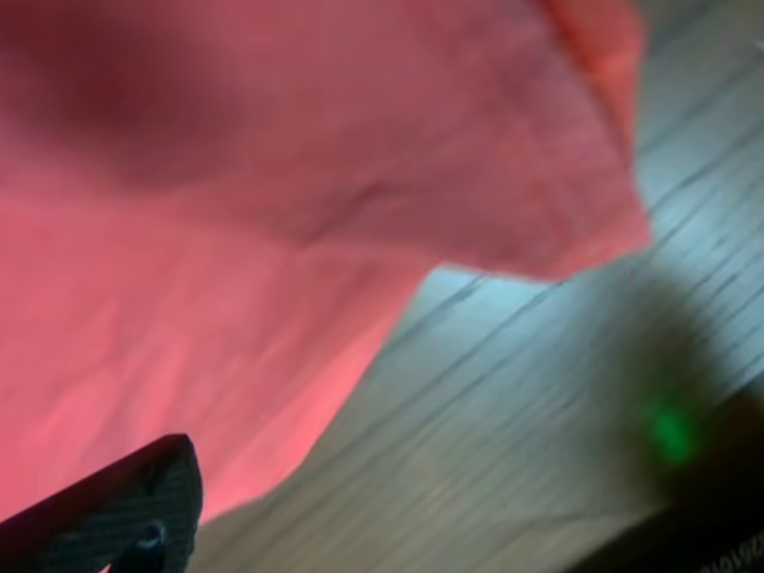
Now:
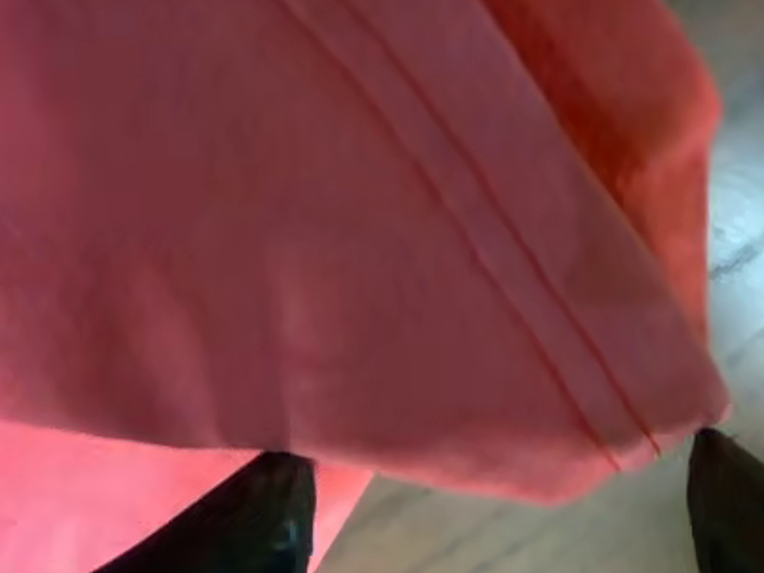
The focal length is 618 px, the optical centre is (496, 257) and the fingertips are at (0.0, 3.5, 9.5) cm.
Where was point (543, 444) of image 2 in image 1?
[541, 241]
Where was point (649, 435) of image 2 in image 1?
[604, 240]
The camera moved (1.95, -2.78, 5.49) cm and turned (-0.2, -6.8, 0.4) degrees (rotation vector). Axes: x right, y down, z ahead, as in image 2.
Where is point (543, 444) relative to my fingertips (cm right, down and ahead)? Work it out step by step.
In image 1: (541, 241)
Lens distortion: small
With the camera's turn undone = (541, 241) rotated by (0.2, 6.8, -0.4) degrees = (616, 238)
Parallax in y = 238 - 444 = -206 px
Pixels from centre = 238 - 257 = -19 px
Depth = (focal length * move down - pixels from centre * move ahead) / parallax = (618 * (-2.78) - (-19) * 5.49) / (-206) = (-1718.04 - (-104.31)) / (-206) = -1613.73 / (-206) = 7.8 cm
Right of the camera = (x - centre x) * depth / focal length = (543 - 496) * 7.8 / 618 = 0.6 cm
Down from the camera = (y - centre y) * depth / focal length = (444 - 257) * 7.8 / 618 = 2.4 cm
Offset = (right, down, depth) - fingertips = (0.6, 2.4, 7.8) - (0.0, 3.5, 9.5) = (0.6, -1.1, -1.7) cm
Between the fingers? maybe
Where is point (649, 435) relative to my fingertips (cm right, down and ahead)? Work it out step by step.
In image 1: (604, 240)
Lens distortion: small
With the camera's turn undone = (604, 240) rotated by (0.2, 6.8, -0.4) degrees = (681, 236)
Parallax in y = 236 - 435 = -199 px
Pixels from centre = 236 - 257 = -21 px
Depth = (focal length * move down - pixels from centre * move ahead) / parallax = (618 * (-2.78) - (-21) * 5.49) / (-199) = (-1718.04 - (-115.29)) / (-199) = -1602.75 / (-199) = 8.1 cm
Right of the camera = (x - centre x) * depth / focal length = (649 - 496) * 8.1 / 618 = 2.0 cm
Down from the camera = (y - centre y) * depth / focal length = (435 - 257) * 8.1 / 618 = 2.3 cm
Offset = (right, down, depth) - fingertips = (2.0, 2.3, 8.1) - (0.0, 3.5, 9.5) = (2.0, -1.2, -1.4) cm
Between the fingers? maybe
